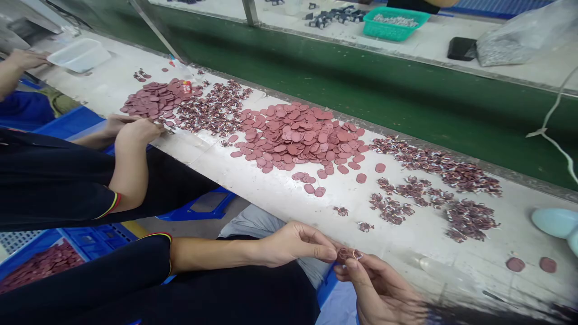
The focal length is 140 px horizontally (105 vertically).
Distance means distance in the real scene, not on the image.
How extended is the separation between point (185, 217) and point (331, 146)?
88.1 cm

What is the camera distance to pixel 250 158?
405 mm

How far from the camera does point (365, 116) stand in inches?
17.24

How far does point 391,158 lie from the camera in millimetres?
374

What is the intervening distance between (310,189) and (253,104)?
402 millimetres

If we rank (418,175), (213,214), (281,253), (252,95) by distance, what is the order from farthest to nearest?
(213,214) > (252,95) > (418,175) > (281,253)

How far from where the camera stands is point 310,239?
0.260m

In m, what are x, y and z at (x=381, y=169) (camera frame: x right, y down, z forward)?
(0.252, 0.011, 0.369)

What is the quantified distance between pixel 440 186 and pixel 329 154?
0.286 metres

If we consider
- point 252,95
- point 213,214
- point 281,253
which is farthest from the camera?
point 213,214

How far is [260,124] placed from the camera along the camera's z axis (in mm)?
440

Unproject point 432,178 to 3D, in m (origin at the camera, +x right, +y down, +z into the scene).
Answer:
(0.368, 0.041, 0.352)

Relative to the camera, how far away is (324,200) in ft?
1.153

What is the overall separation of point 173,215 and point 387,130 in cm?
97.1

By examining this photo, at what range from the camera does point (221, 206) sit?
3.163ft

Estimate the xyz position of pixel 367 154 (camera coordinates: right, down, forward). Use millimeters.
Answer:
(222, -41, 382)

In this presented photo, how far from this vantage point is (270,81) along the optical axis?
0.516 metres

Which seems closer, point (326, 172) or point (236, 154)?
point (326, 172)

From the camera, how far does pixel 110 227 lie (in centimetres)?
117.5

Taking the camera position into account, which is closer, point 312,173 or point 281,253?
point 281,253

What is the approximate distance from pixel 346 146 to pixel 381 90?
309 millimetres

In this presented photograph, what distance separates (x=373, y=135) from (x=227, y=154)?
42.7cm

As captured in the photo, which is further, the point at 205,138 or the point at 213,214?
the point at 213,214
